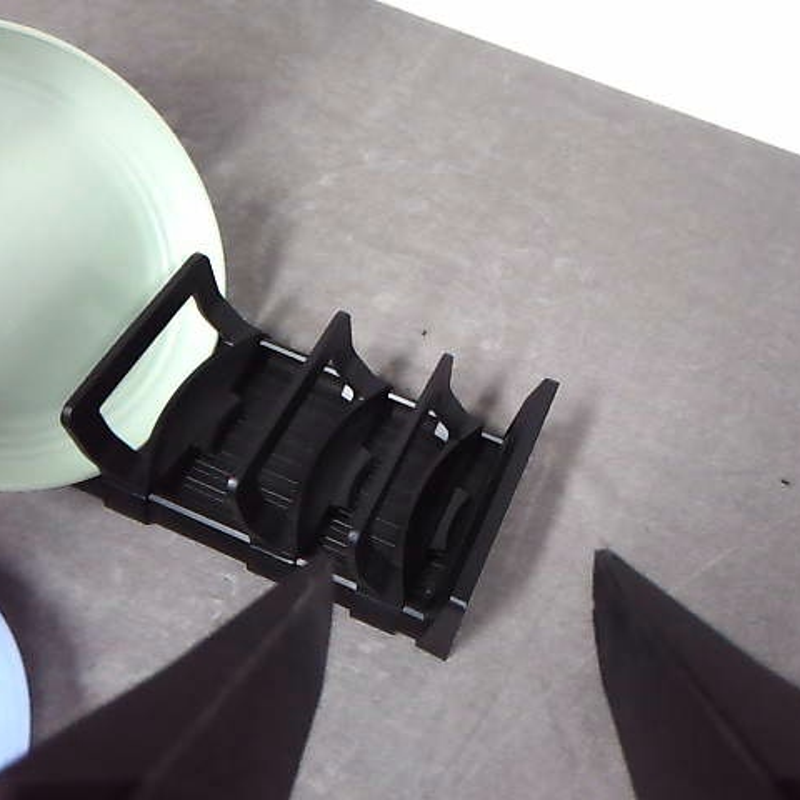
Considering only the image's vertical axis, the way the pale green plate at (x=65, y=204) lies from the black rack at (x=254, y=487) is up.
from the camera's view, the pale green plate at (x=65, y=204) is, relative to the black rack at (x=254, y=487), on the left.
